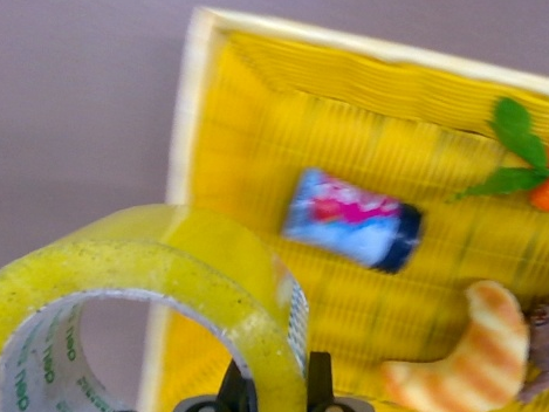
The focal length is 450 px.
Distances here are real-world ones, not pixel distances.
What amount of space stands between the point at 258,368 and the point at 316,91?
19.9 centimetres

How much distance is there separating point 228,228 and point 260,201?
0.17 metres

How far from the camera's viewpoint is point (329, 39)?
0.23 meters

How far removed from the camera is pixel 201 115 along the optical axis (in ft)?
0.81

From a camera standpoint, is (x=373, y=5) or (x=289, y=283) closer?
(x=289, y=283)

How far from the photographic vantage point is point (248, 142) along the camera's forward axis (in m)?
0.30

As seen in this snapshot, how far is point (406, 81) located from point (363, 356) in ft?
0.69

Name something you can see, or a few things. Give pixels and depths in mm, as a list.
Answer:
- small black jar [355, 220]: 264 mm
- yellow tray [289, 107]: 299 mm
- toy croissant [471, 352]: 304 mm
- tape [124, 318]: 362 mm

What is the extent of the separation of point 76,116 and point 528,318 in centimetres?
34.5

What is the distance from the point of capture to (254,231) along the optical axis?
0.33 meters

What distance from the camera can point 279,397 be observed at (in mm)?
129

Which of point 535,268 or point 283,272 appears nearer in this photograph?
point 283,272

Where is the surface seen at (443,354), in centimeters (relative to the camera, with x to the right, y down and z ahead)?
(12.9, 11.3, 33.4)

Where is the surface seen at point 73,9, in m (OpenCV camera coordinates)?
(-0.131, -0.128, 0.310)

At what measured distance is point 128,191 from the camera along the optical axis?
33.5 cm

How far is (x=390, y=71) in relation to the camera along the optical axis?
0.24m

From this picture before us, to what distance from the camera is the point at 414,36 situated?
285 mm

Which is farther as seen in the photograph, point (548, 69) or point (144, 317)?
point (144, 317)
